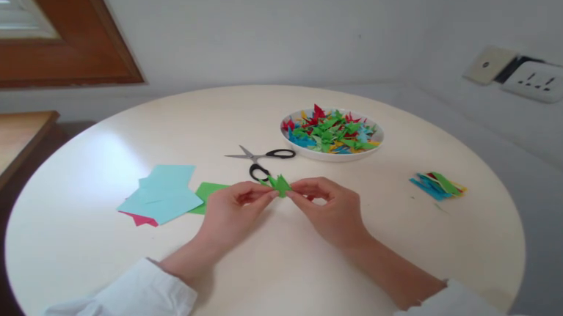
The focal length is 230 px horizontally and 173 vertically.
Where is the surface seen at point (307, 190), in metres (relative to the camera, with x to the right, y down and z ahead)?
(0.032, 0.055, 0.289)

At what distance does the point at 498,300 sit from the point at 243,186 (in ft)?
1.072

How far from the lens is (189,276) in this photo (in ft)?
0.685

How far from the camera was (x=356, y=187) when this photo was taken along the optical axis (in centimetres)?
38.5

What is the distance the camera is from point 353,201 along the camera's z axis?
0.256 meters

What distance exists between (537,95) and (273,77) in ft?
2.131

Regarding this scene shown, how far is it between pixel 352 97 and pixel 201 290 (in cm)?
67.8

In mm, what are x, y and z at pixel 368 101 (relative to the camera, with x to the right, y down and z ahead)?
(235, -198, 671)

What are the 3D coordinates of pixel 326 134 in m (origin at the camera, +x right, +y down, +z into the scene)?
(0.079, -0.052, 0.422)

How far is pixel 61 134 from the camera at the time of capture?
612mm

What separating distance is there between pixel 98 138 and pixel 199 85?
432 mm

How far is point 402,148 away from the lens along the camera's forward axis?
18.41 inches

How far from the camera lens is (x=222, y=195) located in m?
0.254

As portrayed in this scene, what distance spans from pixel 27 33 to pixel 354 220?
2.749 ft

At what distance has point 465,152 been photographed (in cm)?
47.2

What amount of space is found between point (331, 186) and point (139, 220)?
26.5 cm

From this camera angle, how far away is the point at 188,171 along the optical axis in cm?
39.5

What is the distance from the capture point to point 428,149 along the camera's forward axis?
474 millimetres
